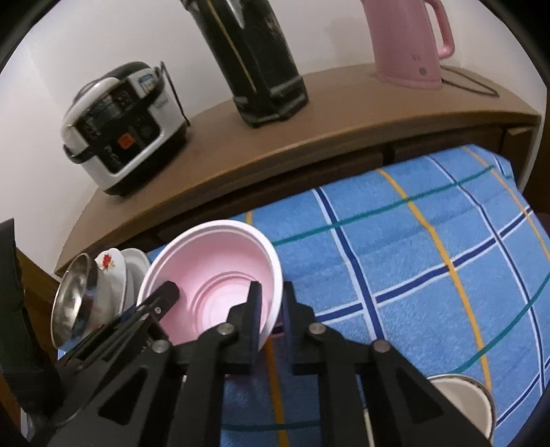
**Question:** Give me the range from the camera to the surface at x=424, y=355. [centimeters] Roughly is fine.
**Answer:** ~10 centimeters.

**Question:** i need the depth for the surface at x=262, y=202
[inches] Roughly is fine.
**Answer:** ~10 inches.

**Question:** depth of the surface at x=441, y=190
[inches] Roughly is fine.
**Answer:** ~6 inches.

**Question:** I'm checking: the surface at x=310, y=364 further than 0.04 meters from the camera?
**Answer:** Yes.

